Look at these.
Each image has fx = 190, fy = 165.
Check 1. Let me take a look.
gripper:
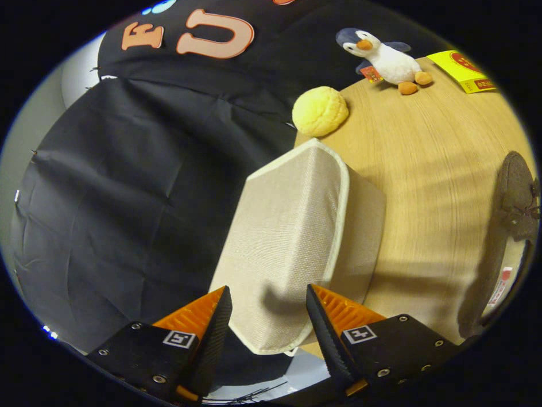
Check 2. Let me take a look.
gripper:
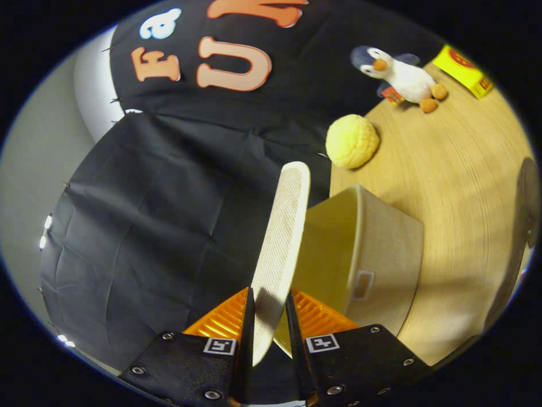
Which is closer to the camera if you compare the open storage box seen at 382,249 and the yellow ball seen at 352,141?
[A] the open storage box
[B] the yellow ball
[A] the open storage box
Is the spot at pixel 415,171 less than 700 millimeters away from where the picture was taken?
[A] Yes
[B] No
[A] Yes
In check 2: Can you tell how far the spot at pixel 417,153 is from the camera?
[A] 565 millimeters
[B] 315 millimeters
[B] 315 millimeters
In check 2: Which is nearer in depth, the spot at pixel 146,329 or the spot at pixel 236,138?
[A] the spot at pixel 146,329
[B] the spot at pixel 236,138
[A] the spot at pixel 146,329
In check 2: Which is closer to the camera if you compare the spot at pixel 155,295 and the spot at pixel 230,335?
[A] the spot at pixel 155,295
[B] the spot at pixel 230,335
[B] the spot at pixel 230,335
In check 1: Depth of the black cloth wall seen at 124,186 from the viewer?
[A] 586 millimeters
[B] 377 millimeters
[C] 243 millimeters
[A] 586 millimeters
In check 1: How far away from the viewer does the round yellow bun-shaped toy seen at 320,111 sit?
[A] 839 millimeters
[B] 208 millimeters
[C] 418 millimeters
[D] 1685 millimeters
[C] 418 millimeters
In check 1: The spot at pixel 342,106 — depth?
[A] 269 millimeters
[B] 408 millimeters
[B] 408 millimeters
